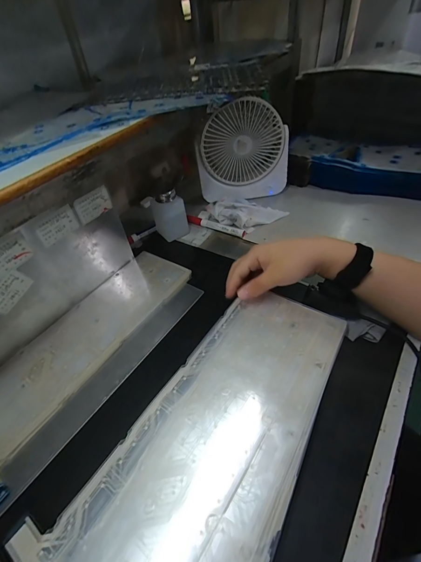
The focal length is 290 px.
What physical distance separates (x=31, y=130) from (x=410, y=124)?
29.30 inches

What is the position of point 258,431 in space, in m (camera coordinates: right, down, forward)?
(0.050, 0.155, 0.296)

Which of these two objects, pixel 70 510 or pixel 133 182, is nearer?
pixel 70 510

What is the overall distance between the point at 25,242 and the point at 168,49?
60.0cm

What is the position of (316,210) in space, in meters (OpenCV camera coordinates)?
(0.231, -0.152, 0.623)

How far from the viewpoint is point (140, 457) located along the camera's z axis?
0.29 meters

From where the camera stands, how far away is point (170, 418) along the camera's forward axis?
0.31 m

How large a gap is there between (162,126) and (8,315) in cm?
33.0

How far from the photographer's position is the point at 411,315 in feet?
1.20

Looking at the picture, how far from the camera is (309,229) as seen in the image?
1.906ft

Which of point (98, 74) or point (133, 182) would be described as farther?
point (133, 182)

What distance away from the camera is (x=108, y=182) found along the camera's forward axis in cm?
69.1

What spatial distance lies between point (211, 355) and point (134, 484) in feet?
0.50

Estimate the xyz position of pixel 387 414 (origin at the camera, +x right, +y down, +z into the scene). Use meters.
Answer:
(0.198, 0.150, 0.320)

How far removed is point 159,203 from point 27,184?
0.30 meters

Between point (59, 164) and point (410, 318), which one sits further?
point (410, 318)

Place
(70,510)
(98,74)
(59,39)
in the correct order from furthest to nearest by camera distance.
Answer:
(98,74), (59,39), (70,510)

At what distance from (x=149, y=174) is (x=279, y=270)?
537 millimetres

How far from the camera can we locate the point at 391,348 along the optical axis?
0.37 meters

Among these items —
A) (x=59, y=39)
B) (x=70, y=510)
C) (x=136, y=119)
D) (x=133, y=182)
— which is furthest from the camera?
(x=133, y=182)

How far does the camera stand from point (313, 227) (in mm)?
583

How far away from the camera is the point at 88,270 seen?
0.48m

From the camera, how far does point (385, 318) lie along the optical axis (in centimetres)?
39.1
